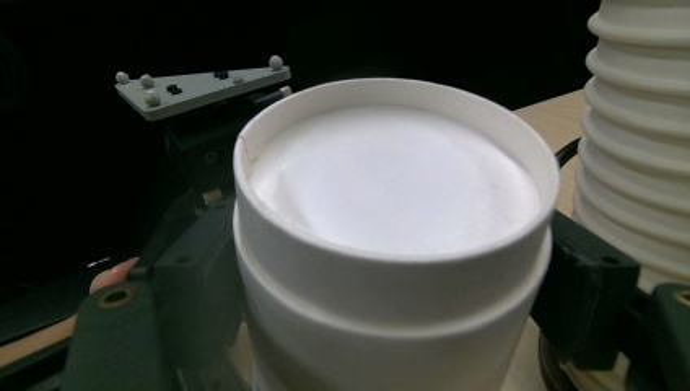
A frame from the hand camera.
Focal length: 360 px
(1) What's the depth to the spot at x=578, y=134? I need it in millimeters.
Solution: Depth: 447 mm.
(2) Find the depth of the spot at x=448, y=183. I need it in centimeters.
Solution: Its depth is about 7.2 cm.
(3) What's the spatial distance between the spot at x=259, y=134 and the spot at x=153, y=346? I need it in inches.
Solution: ~1.8 in
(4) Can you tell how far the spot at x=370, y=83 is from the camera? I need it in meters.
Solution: Depth: 0.090 m.
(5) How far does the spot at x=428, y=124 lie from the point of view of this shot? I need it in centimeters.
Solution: 8.5 cm or so.
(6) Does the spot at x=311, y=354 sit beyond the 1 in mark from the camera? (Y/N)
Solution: Y
